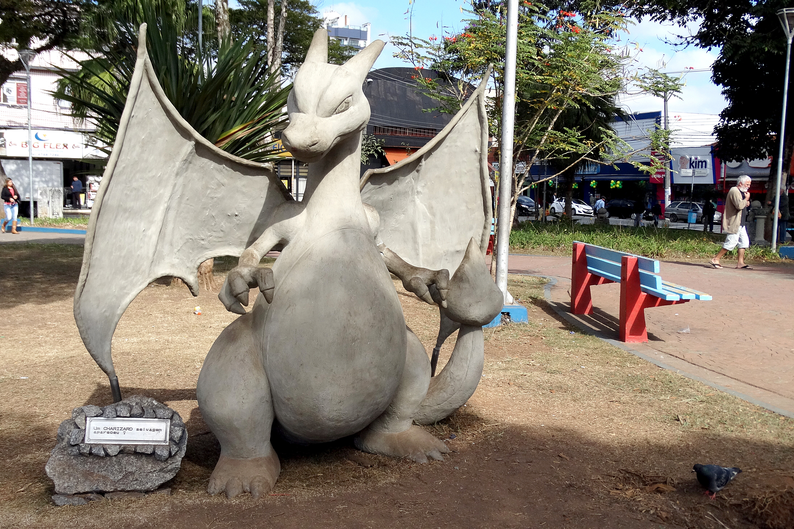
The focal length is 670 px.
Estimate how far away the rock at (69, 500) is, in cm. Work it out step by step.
Opposite edges: (51, 499), (86, 499)
Actual size: about 15.0 cm
Apparent size = 86 - 51 = 35 px
Depth = focal length * actual size / apparent size = 670 * 15.0 / 35 = 287.1 cm
